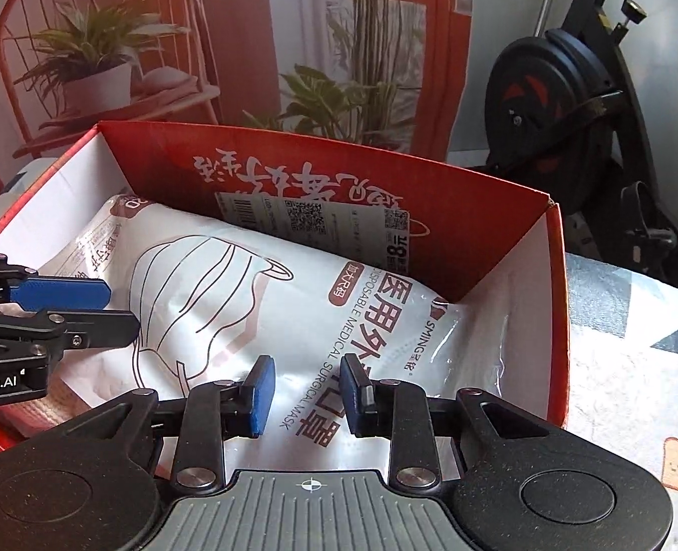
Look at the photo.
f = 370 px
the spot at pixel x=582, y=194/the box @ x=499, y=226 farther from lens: The spot at pixel x=582, y=194.
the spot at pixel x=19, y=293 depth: 5 in.
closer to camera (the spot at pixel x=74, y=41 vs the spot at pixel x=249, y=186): The spot at pixel x=249, y=186.
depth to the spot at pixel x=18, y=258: 7 in.
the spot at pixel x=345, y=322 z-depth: 7 in.
